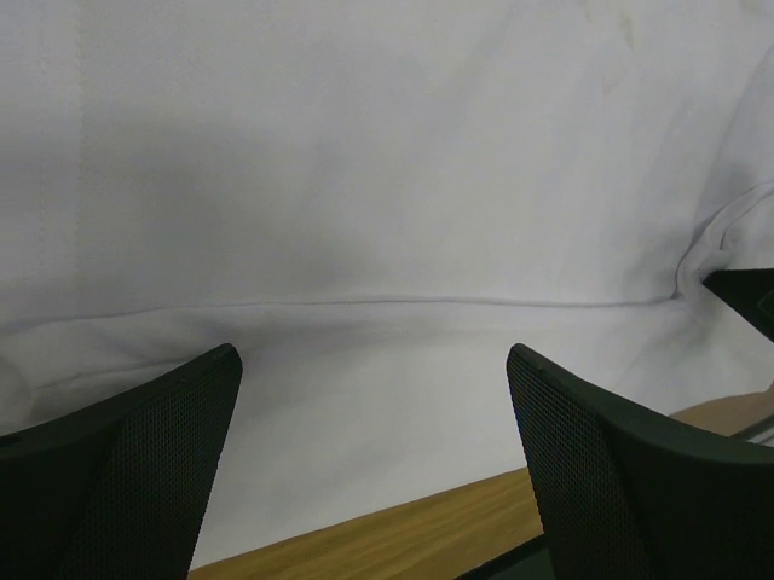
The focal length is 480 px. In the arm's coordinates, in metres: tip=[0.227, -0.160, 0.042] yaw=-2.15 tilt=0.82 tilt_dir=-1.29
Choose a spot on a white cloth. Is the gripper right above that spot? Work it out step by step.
White cloth: pixel (375, 193)
Where the gripper would land: (324, 327)
Error right in the image ~ 0.022 m
Error up in the image ~ 0.047 m
Image right, in the arm's axes = (cos(yaw), sin(yaw)) = (cos(-2.15), sin(-2.15)) = (-0.547, -0.837)
Image up, in the arm's axes = (-sin(yaw), cos(yaw)) = (0.837, -0.547)
Move = error right * image right + error up * image up = 0.022 * (-0.547, -0.837) + 0.047 * (0.837, -0.547) = (0.027, -0.044) m
New position = tip + move = (0.227, -0.160) + (0.027, -0.044) = (0.254, -0.204) m
Distance to move = sqrt(0.027**2 + (-0.044)**2) = 0.052 m
Lined up (within 0.02 m)? 0.052 >= 0.02, so no
